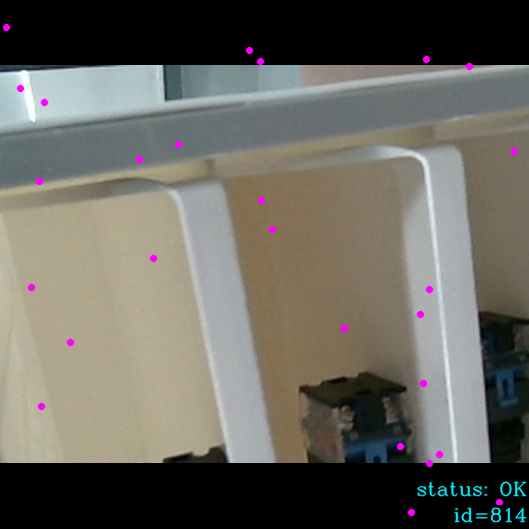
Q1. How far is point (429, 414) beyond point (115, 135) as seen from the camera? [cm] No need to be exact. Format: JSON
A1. {"value_cm": 6}

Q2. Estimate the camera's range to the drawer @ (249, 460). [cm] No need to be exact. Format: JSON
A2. {"value_cm": 17}

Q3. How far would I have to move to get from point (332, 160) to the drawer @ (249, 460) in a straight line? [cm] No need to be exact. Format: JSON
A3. {"value_cm": 8}

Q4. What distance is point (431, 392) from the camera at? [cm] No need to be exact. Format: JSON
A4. {"value_cm": 21}

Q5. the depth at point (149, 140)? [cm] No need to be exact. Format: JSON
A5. {"value_cm": 15}

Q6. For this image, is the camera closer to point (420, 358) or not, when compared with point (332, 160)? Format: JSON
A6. {"value": false}

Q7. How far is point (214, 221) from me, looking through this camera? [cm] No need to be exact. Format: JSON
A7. {"value_cm": 16}

